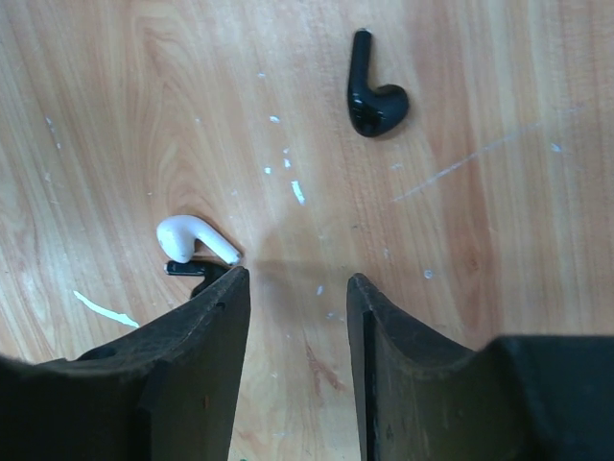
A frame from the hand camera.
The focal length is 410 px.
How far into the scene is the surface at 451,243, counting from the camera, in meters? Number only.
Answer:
0.139
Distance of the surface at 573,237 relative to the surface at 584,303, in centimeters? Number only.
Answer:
2.4
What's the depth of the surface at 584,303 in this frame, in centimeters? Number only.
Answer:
13.5
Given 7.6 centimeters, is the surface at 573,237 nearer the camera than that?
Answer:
no
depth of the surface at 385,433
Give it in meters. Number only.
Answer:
0.071
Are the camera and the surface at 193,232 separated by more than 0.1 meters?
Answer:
yes
